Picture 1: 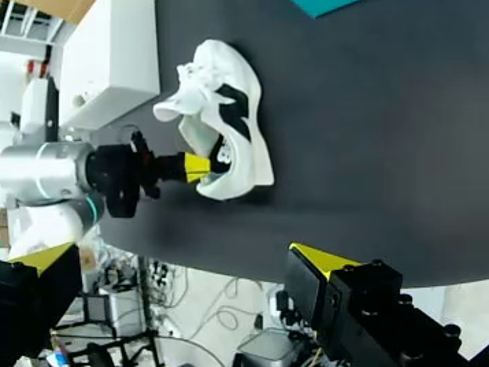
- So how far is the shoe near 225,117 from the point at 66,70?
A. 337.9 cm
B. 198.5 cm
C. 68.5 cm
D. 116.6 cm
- C
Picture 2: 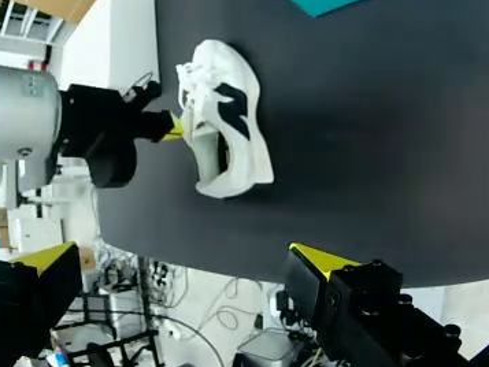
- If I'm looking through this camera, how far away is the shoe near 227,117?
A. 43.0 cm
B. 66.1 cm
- A
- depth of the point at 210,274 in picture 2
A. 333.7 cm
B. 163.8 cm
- B
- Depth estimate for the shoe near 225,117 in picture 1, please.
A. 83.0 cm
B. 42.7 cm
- B
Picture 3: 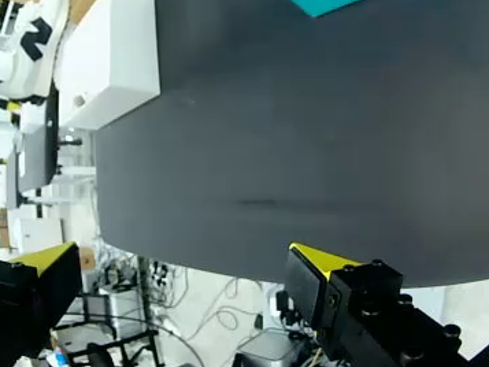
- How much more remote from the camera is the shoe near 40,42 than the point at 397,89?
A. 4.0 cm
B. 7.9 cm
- B
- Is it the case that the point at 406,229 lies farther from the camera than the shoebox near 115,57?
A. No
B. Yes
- A
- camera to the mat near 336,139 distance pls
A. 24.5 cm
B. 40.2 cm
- B
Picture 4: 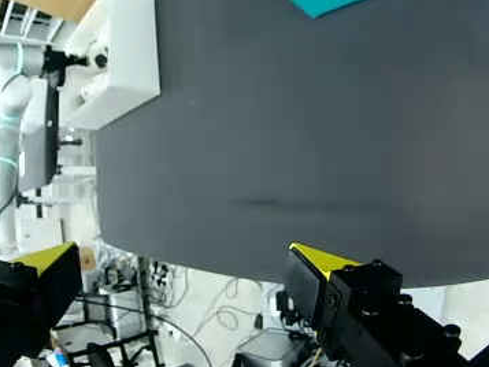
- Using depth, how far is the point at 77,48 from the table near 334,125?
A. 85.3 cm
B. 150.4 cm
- A
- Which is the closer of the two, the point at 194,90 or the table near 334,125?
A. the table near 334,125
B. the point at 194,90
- A
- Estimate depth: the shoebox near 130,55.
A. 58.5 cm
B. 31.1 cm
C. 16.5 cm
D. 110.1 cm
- A
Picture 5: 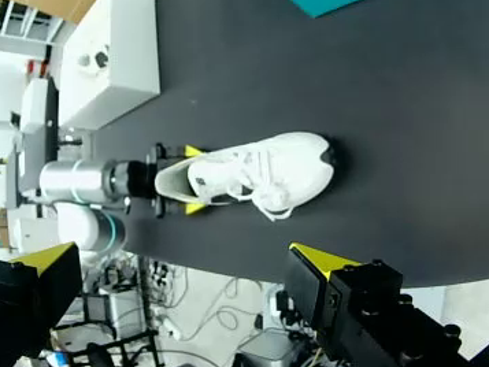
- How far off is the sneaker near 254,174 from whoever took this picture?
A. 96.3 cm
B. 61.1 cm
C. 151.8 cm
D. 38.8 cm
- D
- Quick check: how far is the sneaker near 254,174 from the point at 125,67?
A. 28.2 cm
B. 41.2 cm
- B
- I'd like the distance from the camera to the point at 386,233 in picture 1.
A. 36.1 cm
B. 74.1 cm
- A
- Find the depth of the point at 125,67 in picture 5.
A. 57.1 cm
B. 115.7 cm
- A
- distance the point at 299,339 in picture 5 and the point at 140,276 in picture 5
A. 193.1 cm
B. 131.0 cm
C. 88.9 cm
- B
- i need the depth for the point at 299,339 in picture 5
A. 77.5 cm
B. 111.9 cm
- B
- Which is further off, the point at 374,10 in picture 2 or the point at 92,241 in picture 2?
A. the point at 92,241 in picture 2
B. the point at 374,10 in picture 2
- A
